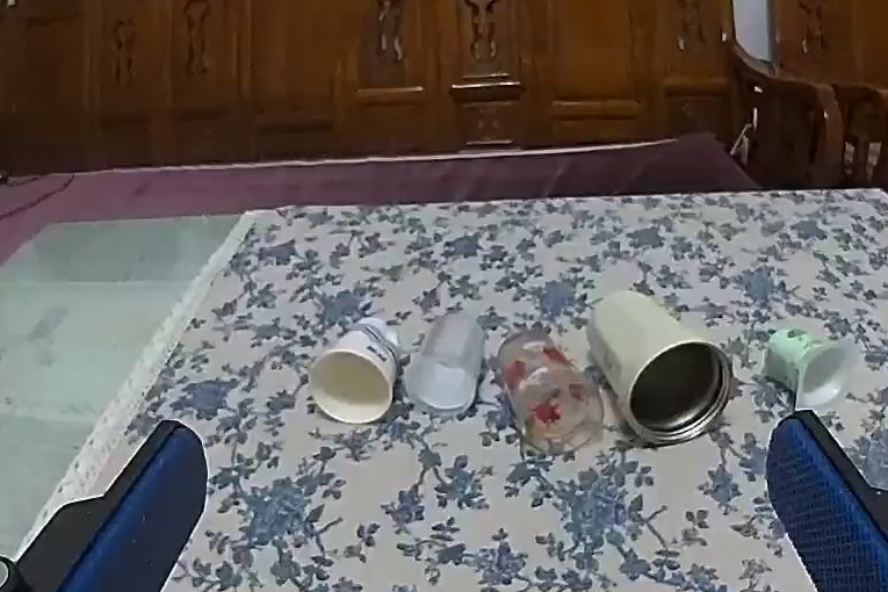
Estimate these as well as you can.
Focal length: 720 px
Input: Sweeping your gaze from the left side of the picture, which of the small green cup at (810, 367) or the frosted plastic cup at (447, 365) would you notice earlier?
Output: the frosted plastic cup
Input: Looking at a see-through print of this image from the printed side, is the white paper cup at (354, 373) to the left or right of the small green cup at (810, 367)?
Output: left
